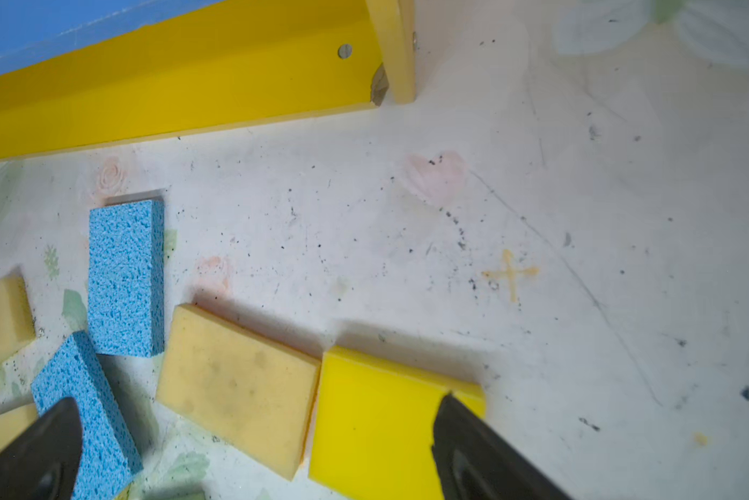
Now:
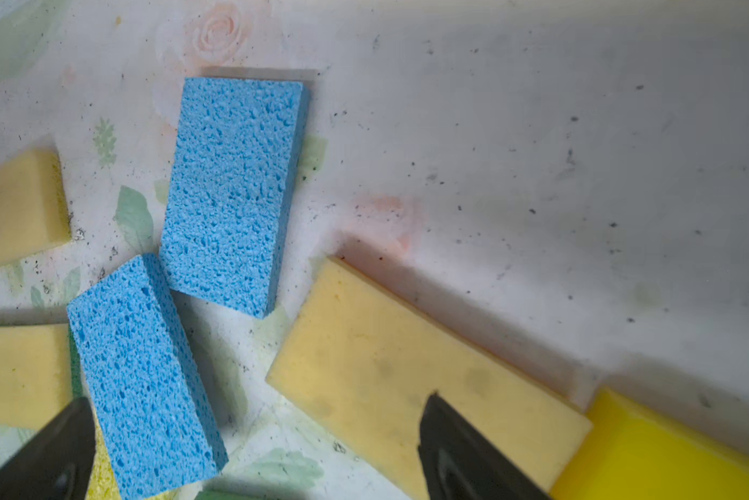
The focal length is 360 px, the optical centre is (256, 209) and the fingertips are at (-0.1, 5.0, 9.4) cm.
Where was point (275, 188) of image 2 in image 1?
[146, 268]
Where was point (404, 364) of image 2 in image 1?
[224, 361]
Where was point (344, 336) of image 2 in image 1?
[191, 353]
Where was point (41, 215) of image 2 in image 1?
[11, 324]
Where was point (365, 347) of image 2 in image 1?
[202, 357]
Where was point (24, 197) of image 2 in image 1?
out of view
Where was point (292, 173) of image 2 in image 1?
[157, 255]
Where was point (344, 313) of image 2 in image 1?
[189, 337]
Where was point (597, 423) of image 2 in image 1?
[320, 366]
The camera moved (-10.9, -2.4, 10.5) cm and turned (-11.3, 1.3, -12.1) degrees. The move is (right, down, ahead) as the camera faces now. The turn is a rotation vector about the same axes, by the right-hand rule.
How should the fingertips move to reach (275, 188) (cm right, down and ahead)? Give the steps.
In image 1: (146, 268)
Lens distortion: small
Without the rotation = (146, 268) rotated by (11.3, -1.3, 12.1) degrees = (135, 172)
Disparity in x = 135 - 275 = -140 px
Pixels from centre = 135 - 256 = -121 px
Depth = (focal length * move right - pixels from centre * move ahead) / disparity = (360 * (-10.9) - (-121) * 10.5) / (-140) = (-3924 - (-1270.5)) / (-140) = -2653.5 / (-140) = 19.0 cm
Right of the camera = (x - centre x) * depth / focal length = (275 - 256) * 19.0 / 360 = 1.0 cm
Down from the camera = (y - centre y) * depth / focal length = (188 - 209) * 19.0 / 360 = -1.1 cm
From the fingertips = (right, down, depth) - fingertips = (1.0, -1.1, 19.0) - (-0.1, 5.0, 9.4) = (1.1, -6.1, 9.6) cm
If I closed now, would that point be between the fingertips? no
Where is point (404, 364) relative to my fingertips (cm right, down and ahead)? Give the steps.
In image 1: (224, 361)
Lens distortion: small
Without the rotation = (224, 361) rotated by (11.3, -1.3, 12.1) degrees = (196, 274)
Disparity in x = 196 - 404 = -208 px
Pixels from centre = 196 - 256 = -60 px
Depth = (focal length * move right - pixels from centre * move ahead) / disparity = (360 * (-10.9) - (-60) * 10.5) / (-208) = (-3924 - (-630)) / (-208) = -3294 / (-208) = 15.8 cm
Right of the camera ~ 6.5 cm
Down from the camera ~ 6.3 cm
From the fingertips = (right, down, depth) - fingertips = (6.5, 6.3, 15.8) - (-0.1, 5.0, 9.4) = (6.6, 1.3, 6.4) cm
If I closed now, would that point be between the fingertips? no
